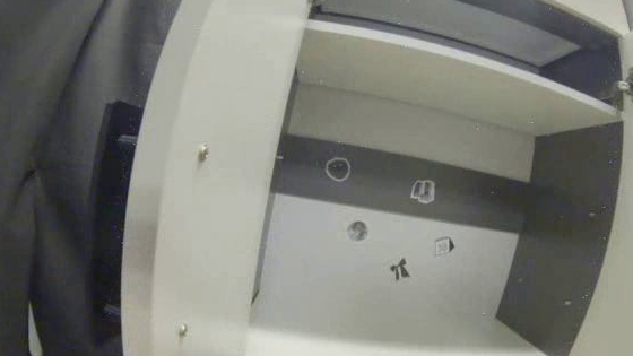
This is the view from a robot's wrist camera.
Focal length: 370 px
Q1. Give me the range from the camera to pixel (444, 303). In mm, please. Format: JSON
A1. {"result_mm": 659}

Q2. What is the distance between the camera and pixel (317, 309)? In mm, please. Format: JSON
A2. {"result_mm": 603}

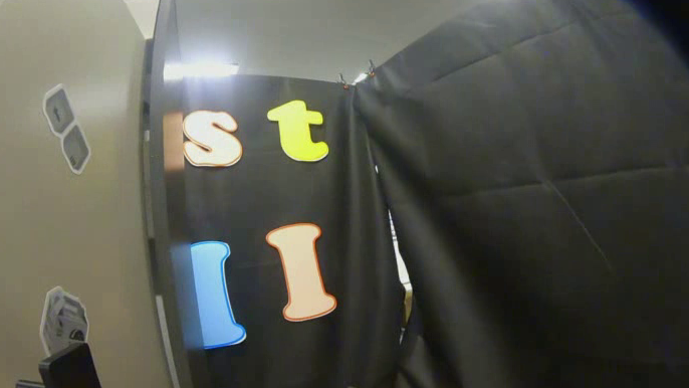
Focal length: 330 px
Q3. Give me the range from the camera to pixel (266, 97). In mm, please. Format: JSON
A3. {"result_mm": 1074}

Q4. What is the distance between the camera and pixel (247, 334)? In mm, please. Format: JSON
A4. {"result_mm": 730}

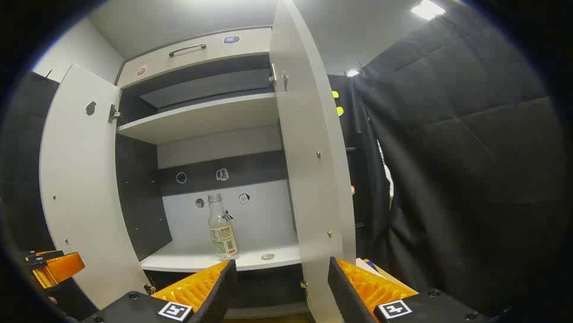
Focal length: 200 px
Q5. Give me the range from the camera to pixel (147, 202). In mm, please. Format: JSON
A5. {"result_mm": 534}

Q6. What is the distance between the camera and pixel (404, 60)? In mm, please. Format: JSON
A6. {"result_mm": 707}

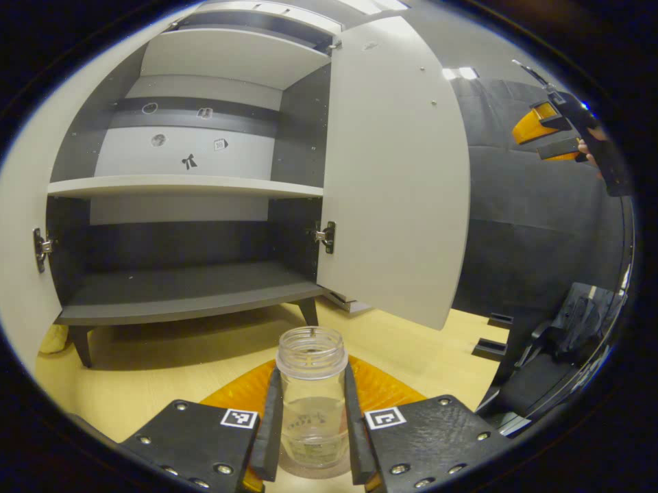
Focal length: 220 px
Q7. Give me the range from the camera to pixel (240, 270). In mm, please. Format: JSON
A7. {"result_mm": 473}

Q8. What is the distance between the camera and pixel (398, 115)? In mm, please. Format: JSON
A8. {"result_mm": 262}

